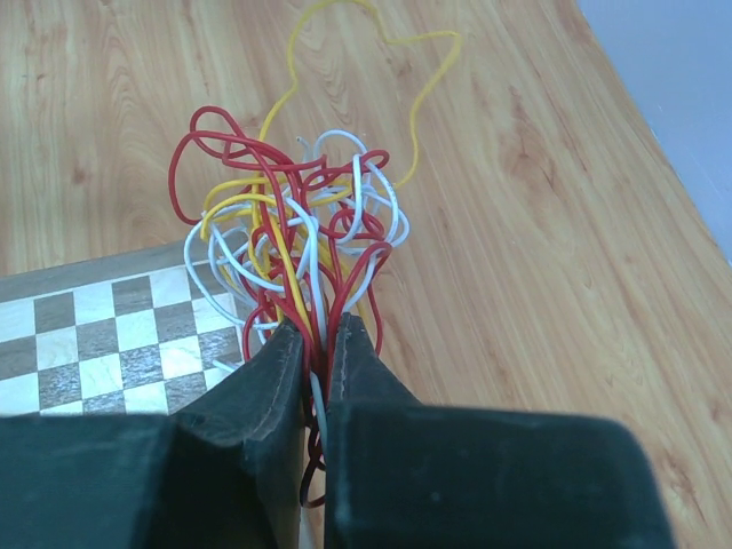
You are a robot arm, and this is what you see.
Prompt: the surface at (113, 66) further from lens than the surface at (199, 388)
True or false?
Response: true

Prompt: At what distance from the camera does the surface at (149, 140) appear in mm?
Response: 469 mm

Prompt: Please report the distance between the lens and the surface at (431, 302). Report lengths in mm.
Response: 446 mm

